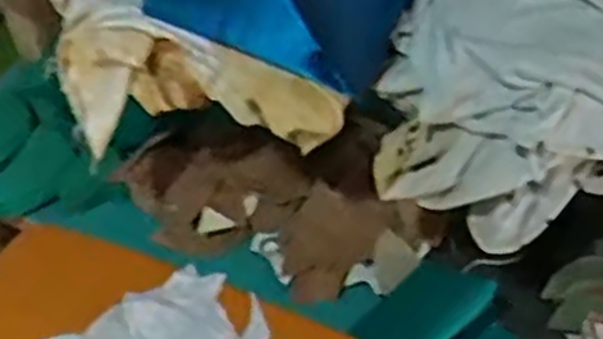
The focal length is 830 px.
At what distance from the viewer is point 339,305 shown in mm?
803

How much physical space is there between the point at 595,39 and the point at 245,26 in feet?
0.798

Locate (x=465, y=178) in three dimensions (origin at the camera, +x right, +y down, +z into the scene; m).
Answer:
(0.120, 0.007, 0.601)

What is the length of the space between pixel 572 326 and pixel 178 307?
1.225 feet

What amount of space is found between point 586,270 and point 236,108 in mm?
364

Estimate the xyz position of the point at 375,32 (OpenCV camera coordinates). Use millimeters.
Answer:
(52, -94, 581)

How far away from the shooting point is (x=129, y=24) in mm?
639

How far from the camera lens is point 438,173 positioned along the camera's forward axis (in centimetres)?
61.0

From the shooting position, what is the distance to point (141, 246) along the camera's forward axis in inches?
34.48

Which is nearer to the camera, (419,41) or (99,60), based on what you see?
(419,41)

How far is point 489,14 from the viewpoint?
0.563m

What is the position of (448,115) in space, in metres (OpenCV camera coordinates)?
(0.105, -0.037, 0.585)

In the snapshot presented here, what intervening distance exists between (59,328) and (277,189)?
0.927ft

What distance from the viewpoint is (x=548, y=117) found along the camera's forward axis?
527 millimetres

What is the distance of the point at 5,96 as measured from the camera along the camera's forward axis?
95.5cm

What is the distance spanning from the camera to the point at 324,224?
2.842ft

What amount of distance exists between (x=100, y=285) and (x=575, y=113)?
1.366 feet

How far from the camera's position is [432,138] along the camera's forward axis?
605 millimetres

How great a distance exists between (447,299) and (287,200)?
9.00 inches
